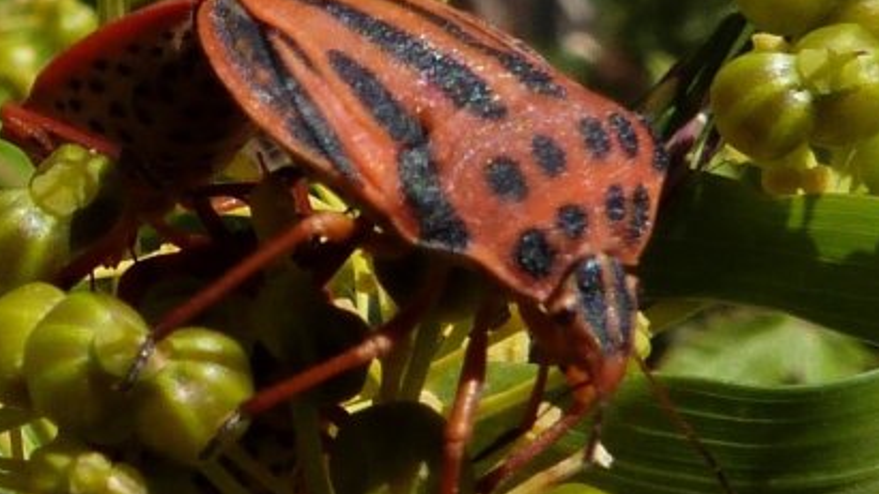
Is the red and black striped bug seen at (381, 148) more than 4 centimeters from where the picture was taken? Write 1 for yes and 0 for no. 1
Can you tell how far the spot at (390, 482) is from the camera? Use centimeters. 5.4 centimeters
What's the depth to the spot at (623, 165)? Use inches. 2.3 inches
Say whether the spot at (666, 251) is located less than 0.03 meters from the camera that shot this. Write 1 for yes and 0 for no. 0
